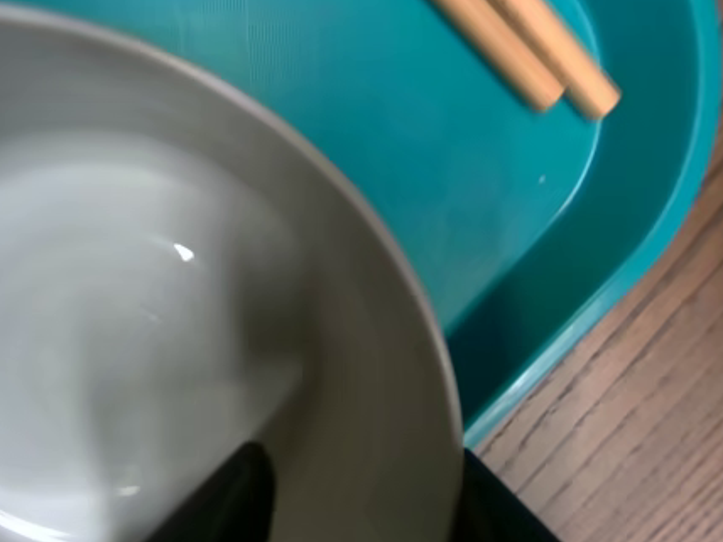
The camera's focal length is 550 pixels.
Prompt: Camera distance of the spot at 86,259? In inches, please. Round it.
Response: 4 in.

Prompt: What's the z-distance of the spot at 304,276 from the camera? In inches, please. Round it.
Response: 4 in.

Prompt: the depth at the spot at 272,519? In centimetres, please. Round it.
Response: 10 cm.

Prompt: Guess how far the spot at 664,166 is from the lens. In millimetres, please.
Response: 106 mm.

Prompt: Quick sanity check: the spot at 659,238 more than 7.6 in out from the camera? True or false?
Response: False.

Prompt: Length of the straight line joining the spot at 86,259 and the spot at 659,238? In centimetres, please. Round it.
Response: 11 cm.

